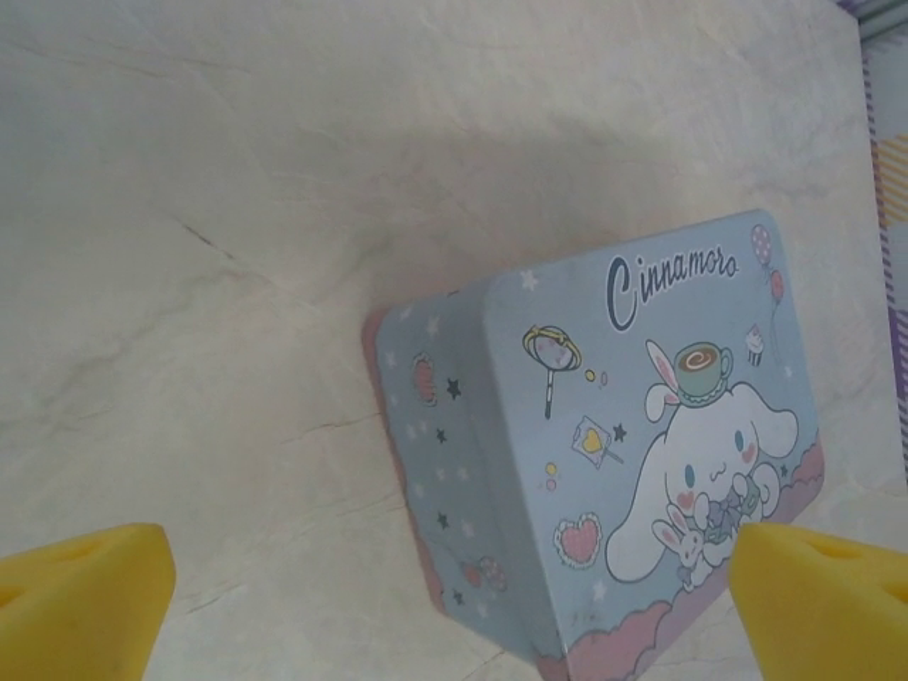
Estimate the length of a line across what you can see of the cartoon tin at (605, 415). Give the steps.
True size ≈ 12.6 cm
Edge pixels: (566, 260), (665, 647)
Size in pixels = √((665 − 566)² + (647 − 260)²) = 399 px
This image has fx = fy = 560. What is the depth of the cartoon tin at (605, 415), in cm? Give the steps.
Depth = focal length × true size / size in pixels = 560 × 12.6 / 399 = 17.7 cm
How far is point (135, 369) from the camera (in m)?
0.165
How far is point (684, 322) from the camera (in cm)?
19.4
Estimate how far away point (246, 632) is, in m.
0.177
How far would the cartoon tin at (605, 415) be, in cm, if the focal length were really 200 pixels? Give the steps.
Depth = focal length × true size / size in pixels = 200 × 12.6 / 399 = 6.3 cm
